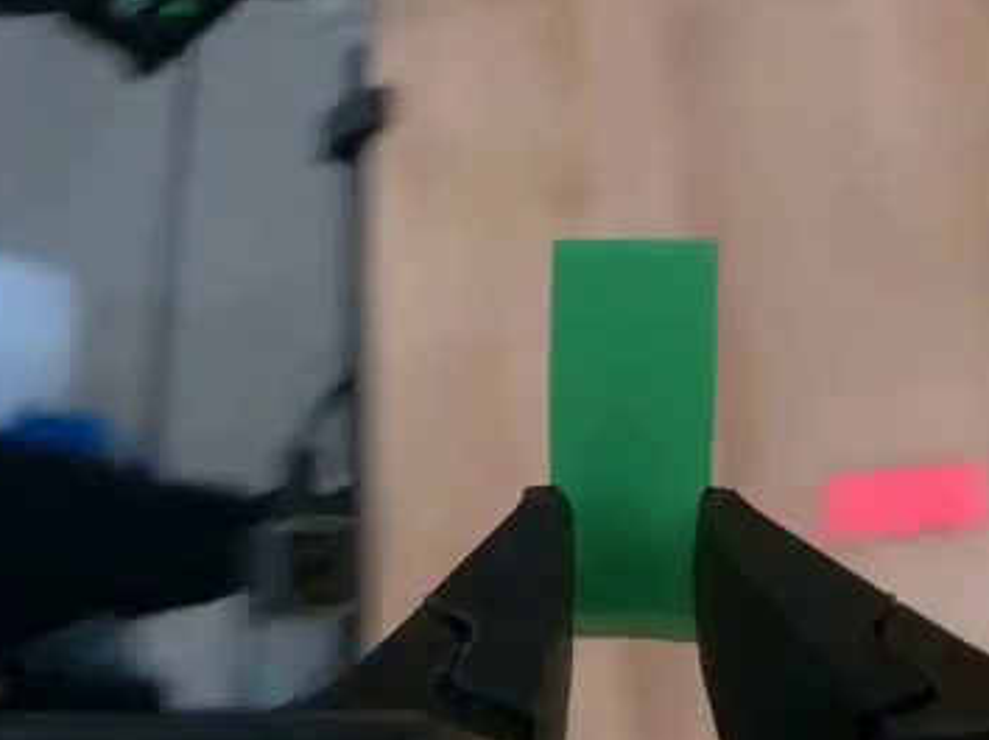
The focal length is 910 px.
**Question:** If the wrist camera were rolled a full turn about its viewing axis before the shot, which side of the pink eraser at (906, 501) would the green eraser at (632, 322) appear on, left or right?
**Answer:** left

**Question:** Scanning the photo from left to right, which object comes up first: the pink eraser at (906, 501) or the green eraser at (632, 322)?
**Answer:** the green eraser

